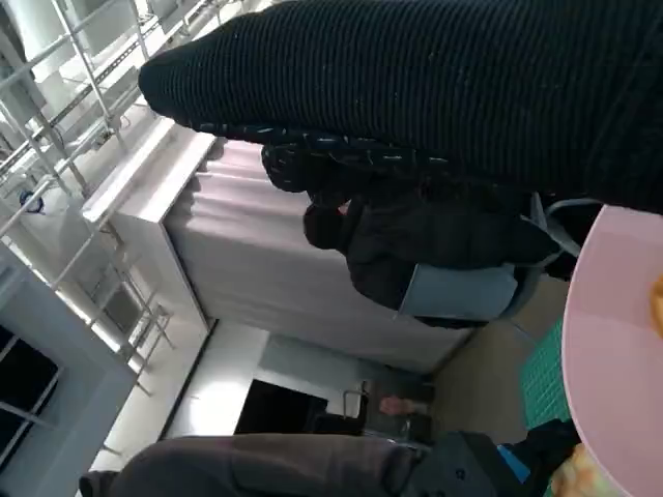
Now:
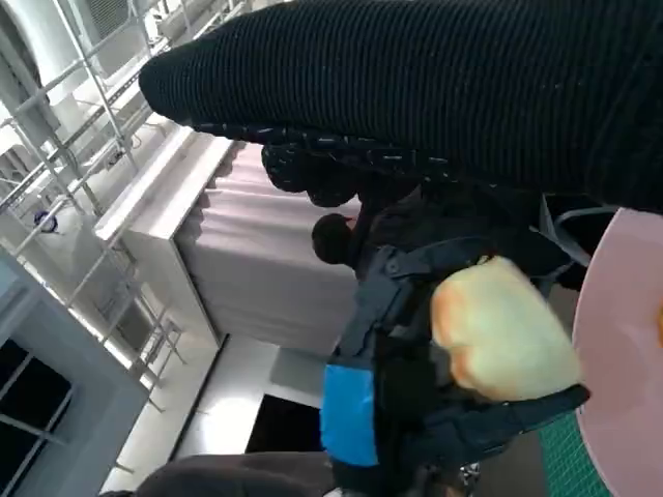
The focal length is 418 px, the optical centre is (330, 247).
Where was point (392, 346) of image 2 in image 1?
moved
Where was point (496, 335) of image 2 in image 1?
moved
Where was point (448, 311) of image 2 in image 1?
moved
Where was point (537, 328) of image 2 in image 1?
moved
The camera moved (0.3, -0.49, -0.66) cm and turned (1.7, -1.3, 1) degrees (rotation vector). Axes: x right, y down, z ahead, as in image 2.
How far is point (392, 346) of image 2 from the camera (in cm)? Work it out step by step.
Same point in image 1: it moved, so can't triangulate
Depth ≈ 16.8 cm
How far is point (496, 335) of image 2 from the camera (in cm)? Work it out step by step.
Same point in image 1: it moved, so can't triangulate
Depth ≈ 14.8 cm
